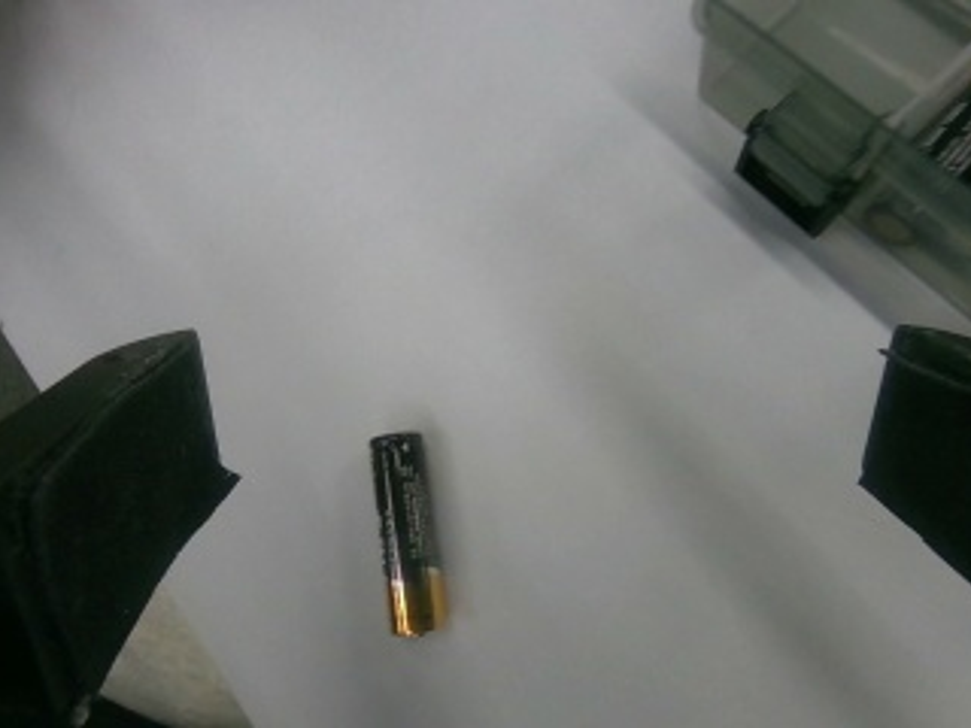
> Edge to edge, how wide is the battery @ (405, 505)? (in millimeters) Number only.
12
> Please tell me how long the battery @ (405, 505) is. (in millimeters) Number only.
48
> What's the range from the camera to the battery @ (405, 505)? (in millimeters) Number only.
163
